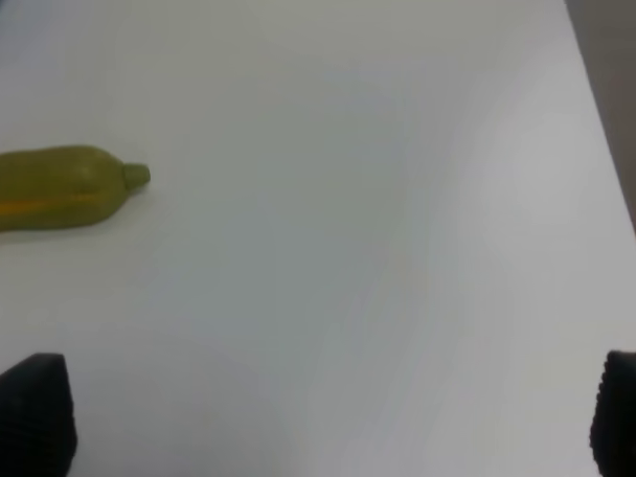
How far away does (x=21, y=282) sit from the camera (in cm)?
40.8

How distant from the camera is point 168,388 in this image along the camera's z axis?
373 mm

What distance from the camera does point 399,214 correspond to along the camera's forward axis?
44.4 cm

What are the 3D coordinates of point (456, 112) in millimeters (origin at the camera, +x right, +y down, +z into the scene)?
(108, -98, 495)

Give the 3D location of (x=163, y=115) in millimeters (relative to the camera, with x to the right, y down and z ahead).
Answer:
(-116, -93, 484)

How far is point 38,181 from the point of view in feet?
1.344

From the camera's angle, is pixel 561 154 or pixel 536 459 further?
pixel 561 154

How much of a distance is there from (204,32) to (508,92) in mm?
253

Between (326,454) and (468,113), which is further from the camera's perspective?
(468,113)

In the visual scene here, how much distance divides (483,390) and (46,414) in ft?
1.029

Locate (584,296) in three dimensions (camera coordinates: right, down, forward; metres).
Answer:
(0.174, 0.038, 0.418)

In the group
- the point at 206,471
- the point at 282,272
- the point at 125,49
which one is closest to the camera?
the point at 206,471

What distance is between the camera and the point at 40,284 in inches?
16.04

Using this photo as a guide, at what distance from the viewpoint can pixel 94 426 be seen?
0.360 metres

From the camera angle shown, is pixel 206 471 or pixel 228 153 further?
pixel 228 153

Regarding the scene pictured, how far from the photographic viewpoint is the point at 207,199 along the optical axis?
44.5cm

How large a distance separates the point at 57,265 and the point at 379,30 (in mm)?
317

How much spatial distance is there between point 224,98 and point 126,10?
0.429 ft

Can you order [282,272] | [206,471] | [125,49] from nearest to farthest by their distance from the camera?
[206,471]
[282,272]
[125,49]

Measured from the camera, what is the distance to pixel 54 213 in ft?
1.380

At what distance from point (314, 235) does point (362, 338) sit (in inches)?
3.15

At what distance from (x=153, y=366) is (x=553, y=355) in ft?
0.800

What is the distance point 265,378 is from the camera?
37.8cm
